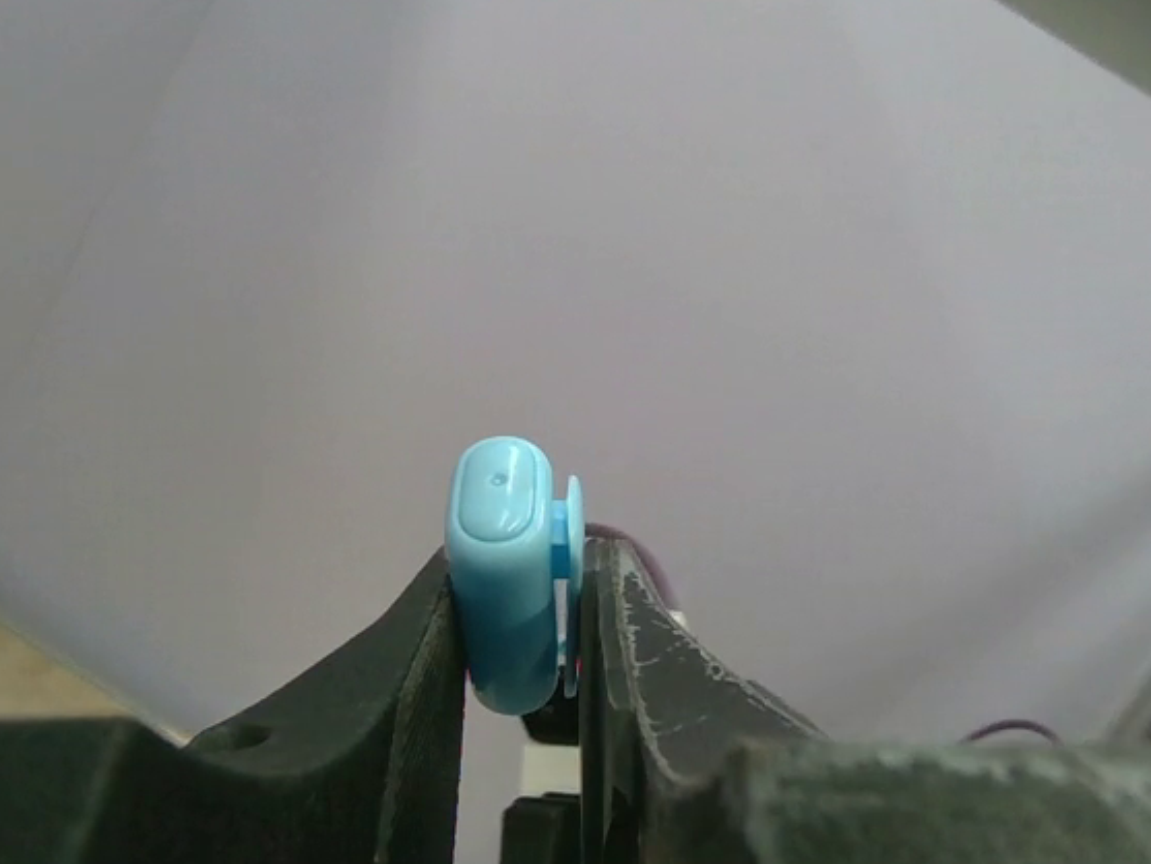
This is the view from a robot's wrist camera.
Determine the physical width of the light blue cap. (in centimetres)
It measures about 1.8 centimetres.
